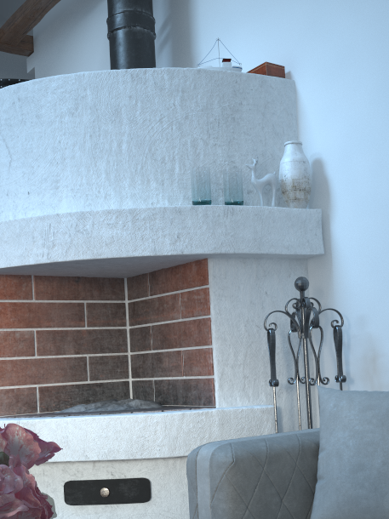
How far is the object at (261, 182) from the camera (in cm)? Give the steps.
Edges: (254, 158), (274, 206)
True size: about 24.9 cm
Size in pixels = sqrt((274 - 254)^2 + (206 - 158)^2) = 52 px
Focal length: about 750 px
Distance = focal length * true size / size in pixels = 750 * 24.9 / 52 = 359.1 cm
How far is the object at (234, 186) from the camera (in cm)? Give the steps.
Edges: (233, 167), (235, 205)
True size: about 17.8 cm
Size in pixels = sqrt((235 - 233)^2 + (205 - 167)^2) = 38 px
Distance = focal length * true size / size in pixels = 750 * 17.8 / 38 = 351.3 cm
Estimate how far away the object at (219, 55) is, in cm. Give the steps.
Edges: (197, 64), (241, 64)
True size: about 22.7 cm
Size in pixels = 241 - 197 = 44 px
Distance = focal length * true size / size in pixels = 750 * 22.7 / 44 = 386.9 cm
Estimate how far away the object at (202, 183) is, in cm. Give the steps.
Edges: (200, 167), (201, 204)
True size: about 17.5 cm
Size in pixels = sqrt((201 - 200)^2 + (204 - 167)^2) = 37 px
Distance = focal length * true size / size in pixels = 750 * 17.5 / 37 = 354.7 cm
